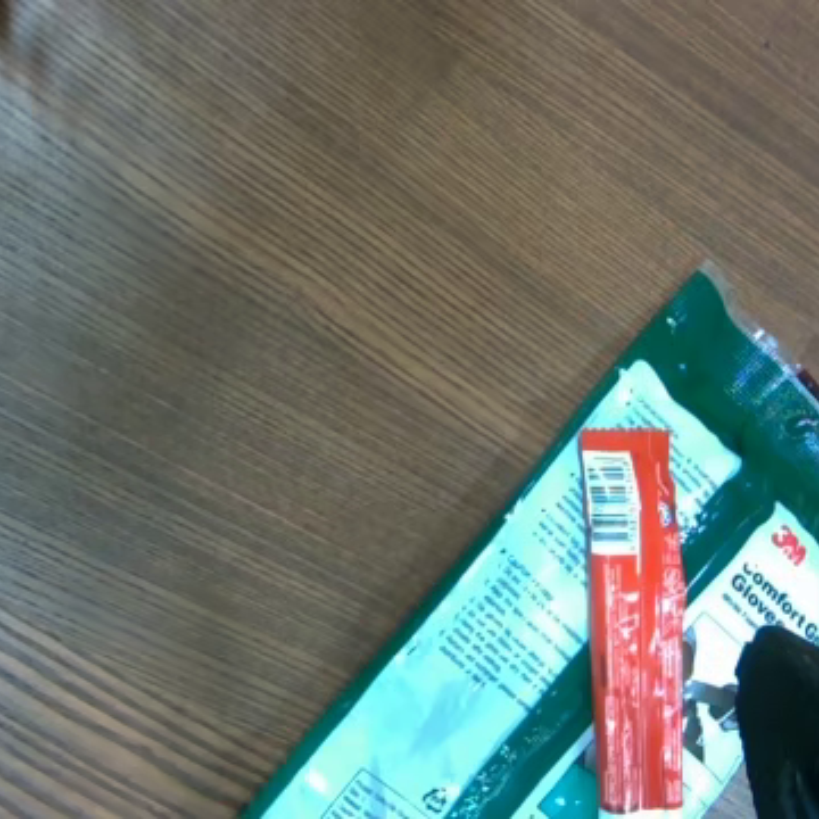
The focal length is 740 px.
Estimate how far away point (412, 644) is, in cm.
22.8
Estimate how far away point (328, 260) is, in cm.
23.1
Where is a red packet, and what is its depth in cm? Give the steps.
Pixel: (635, 560)
Edges: (592, 622), (680, 618)
Apparent size = sqrt((680 - 592)**2 + (622 - 618)**2) = 88 px
Physical size ~ 2.8 cm
Depth = focal length * physical size / apparent size = 740 * 2.8 / 88 = 23.5 cm
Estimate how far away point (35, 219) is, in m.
0.21
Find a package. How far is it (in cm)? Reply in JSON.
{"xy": [453, 735], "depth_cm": 23.2}
